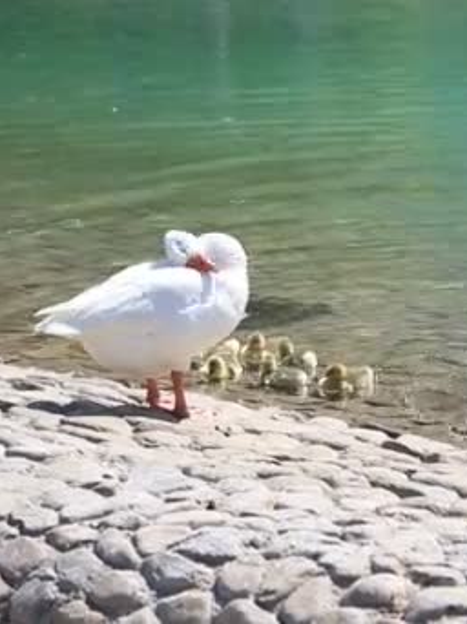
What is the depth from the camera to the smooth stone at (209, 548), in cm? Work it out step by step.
Opposite edges: (174, 548), (243, 548)
Actual span across the line of sight ~ 31.7 cm
Span in the image = 243 - 174 = 69 px
Focal length ~ 1770 px
Depth = focal length * actual span / span in the image = 1770 * 31.7 / 69 = 813.2 cm
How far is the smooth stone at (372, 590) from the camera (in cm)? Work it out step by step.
Opposite edges: (343, 593), (409, 602)
Actual span across the line of sight ~ 28.4 cm
Span in the image = sqrt((409 - 343)**2 + (602 - 593)**2) = 67 px
Depth = focal length * actual span / span in the image = 1770 * 28.4 / 67 = 750.3 cm
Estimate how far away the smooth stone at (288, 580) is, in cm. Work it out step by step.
Opposite edges: (256, 601), (313, 561)
Actual span across the line of sight ~ 30.5 cm
Span in the image = sqrt((313 - 256)**2 + (601 - 561)**2) = 70 px
Depth = focal length * actual span / span in the image = 1770 * 30.5 / 70 = 771.2 cm
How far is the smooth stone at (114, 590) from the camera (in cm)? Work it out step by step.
Opposite edges: (85, 596), (150, 596)
Actual span across the line of sight ~ 28.9 cm
Span in the image = 150 - 85 = 65 px
Depth = focal length * actual span / span in the image = 1770 * 28.9 / 65 = 787.0 cm
